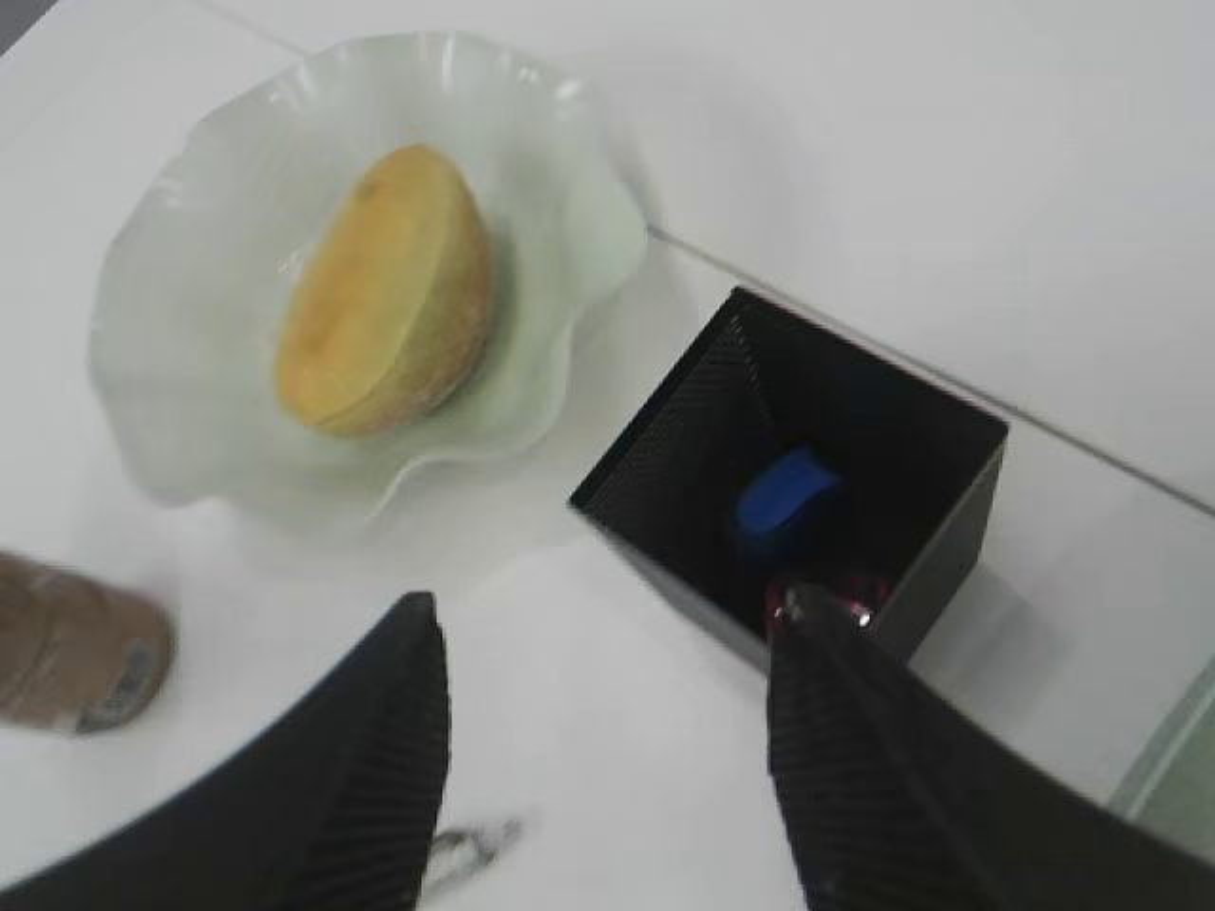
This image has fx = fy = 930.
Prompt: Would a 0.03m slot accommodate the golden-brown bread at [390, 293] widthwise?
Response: no

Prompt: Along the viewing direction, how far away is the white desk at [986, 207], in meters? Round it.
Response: 0.34m

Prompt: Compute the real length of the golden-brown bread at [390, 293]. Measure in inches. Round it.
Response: 4in

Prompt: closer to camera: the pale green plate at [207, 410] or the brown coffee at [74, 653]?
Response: the brown coffee

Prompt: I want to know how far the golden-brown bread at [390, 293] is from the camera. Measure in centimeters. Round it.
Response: 33cm

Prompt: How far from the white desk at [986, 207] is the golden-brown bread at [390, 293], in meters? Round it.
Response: 0.22m

